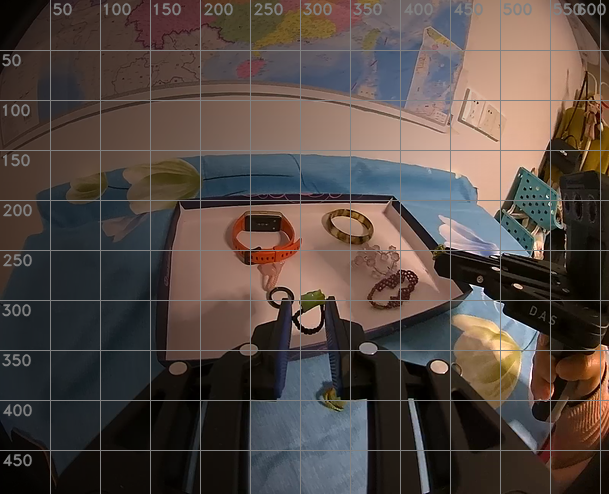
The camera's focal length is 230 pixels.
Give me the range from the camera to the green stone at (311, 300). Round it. about 13cm
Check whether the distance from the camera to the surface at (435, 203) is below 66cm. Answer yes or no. yes
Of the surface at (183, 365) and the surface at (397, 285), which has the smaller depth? the surface at (183, 365)
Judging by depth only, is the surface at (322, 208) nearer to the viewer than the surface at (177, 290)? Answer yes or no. no
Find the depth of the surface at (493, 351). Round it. about 18cm
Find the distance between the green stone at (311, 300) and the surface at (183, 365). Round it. about 8cm
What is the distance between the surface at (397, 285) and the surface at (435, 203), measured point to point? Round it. about 28cm
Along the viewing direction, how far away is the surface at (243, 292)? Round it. about 20cm
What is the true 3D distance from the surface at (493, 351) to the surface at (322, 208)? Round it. about 28cm
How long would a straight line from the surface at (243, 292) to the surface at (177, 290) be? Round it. about 6cm
